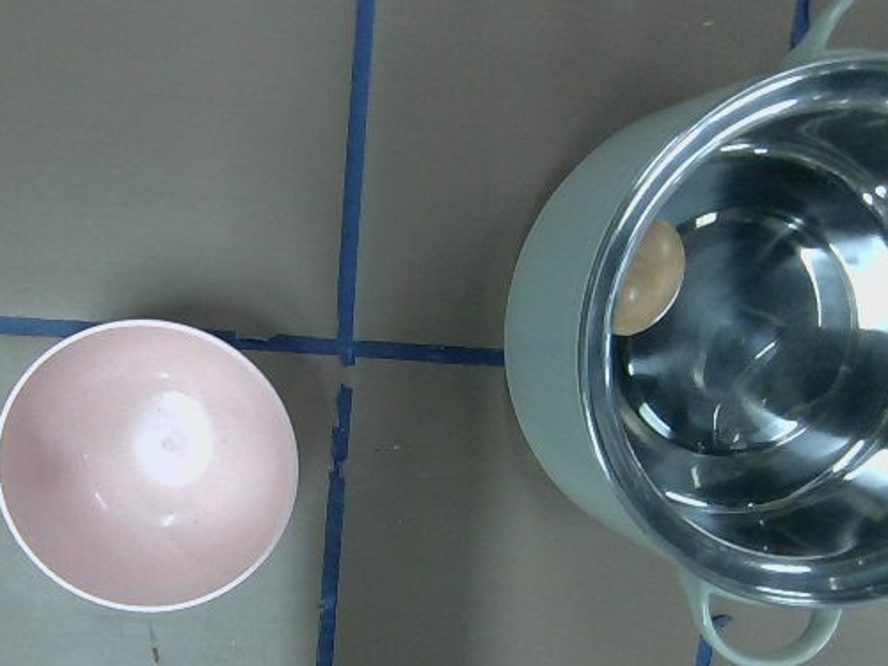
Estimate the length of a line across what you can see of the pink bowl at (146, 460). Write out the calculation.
True span ≈ 14.7 cm
Opposite edges: (145, 320), (145, 610)
Span in pixels = 610 - 320 = 290 px
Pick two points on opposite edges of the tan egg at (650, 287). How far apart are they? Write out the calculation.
True span ≈ 5.6 cm
Opposite edges: (629, 334), (676, 230)
Span in pixels = sqrt((676 - 629)^2 + (334 - 230)^2) = 114 px
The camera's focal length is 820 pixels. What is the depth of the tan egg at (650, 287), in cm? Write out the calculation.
Distance = focal length * true span / span in pixels = 820 * 5.6 / 114 = 40.3 cm
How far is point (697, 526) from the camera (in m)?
0.38
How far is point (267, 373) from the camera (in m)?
0.47
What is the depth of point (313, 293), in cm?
46.4
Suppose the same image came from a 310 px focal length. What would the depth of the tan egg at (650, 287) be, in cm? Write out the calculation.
Distance = focal length * true span / span in pixels = 310 * 5.6 / 114 = 15.2 cm
